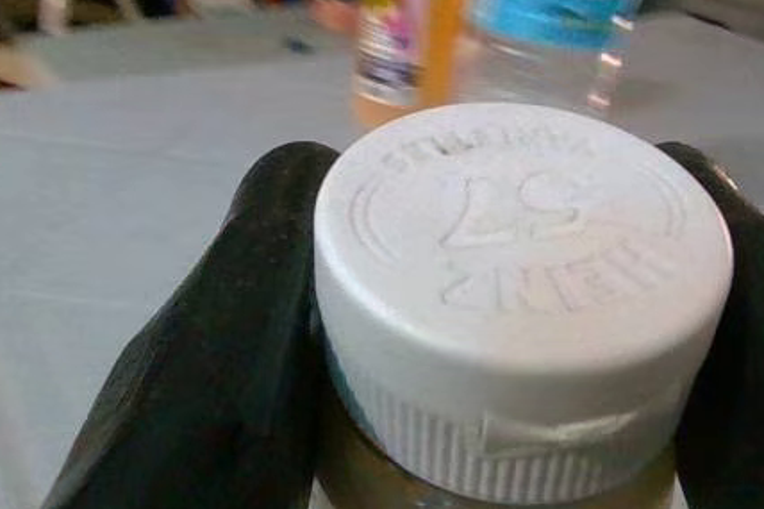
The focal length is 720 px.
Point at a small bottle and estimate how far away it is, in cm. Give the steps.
Position in the image: (523, 268)
Edges: (328, 346), (705, 349)
Span in pixels = √((705 − 328)² + (349 − 346)²) = 377 px
True span ≈ 3.1 cm
Depth = focal length × true span / span in pixels = 720 × 3.1 / 377 = 5.9 cm
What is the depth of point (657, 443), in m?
0.064
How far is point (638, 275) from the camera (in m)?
0.060
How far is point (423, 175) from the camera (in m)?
0.070
